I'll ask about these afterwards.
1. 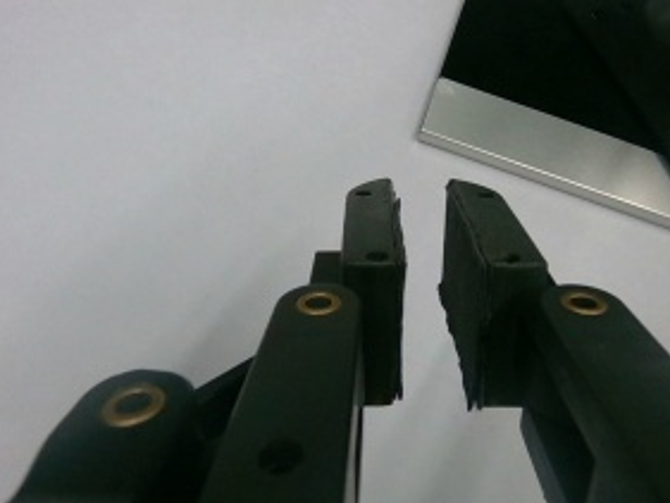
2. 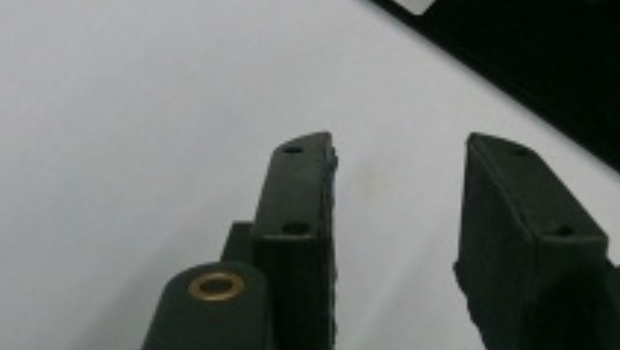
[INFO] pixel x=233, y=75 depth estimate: 6.7 inches
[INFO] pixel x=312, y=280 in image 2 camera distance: 3.3 inches
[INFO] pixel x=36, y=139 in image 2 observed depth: 6.1 inches
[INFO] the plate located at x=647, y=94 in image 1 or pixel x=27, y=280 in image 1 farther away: The plate located at x=647, y=94 in image 1
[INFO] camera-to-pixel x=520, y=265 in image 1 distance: 3.2 inches
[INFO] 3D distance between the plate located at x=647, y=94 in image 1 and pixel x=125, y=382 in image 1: 9.0 inches
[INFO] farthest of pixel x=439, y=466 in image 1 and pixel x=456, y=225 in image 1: Pixel x=439, y=466 in image 1
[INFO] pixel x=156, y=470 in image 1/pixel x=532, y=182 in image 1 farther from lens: Pixel x=532, y=182 in image 1
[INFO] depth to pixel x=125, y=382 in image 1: 2.6 inches
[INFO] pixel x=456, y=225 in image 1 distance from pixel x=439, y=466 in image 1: 3.0 inches
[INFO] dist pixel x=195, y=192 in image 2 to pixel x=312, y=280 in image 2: 3.0 inches
